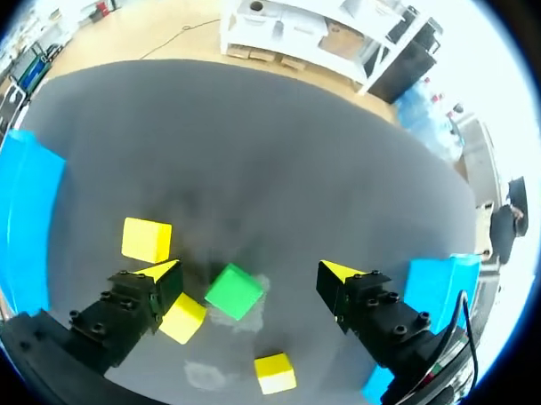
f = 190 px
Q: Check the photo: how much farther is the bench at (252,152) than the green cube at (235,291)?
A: 1.9 inches.
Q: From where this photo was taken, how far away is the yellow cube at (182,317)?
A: 4.1 inches.
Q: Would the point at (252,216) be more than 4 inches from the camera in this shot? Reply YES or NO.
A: YES.
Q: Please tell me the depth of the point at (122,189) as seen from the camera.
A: 5.3 inches.
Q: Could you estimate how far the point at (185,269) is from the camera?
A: 5.4 inches.
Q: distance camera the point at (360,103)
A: 45.5 inches.
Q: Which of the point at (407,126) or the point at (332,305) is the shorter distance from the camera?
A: The point at (332,305).
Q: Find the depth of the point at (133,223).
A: 4.3 inches.
